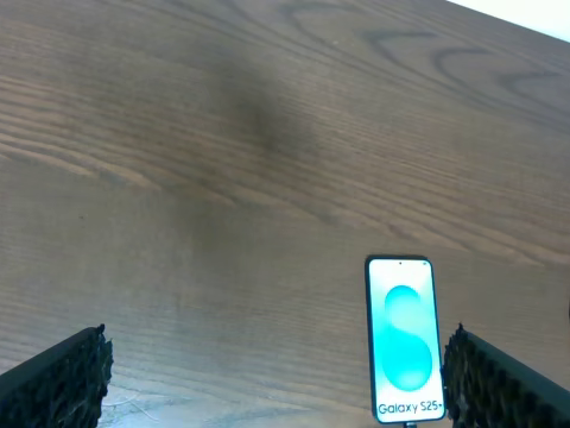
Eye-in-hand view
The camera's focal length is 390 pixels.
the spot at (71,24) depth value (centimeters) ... 39.2
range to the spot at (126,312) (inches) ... 13.3
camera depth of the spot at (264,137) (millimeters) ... 413
